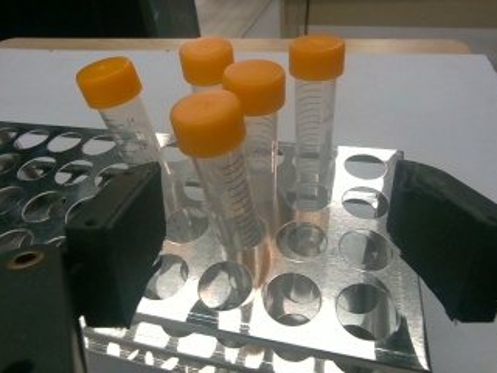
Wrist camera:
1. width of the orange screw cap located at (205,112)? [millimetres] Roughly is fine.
20 mm
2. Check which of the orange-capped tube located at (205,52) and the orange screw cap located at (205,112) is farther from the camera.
the orange-capped tube
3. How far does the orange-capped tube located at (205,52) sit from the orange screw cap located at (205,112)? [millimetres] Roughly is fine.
46 mm
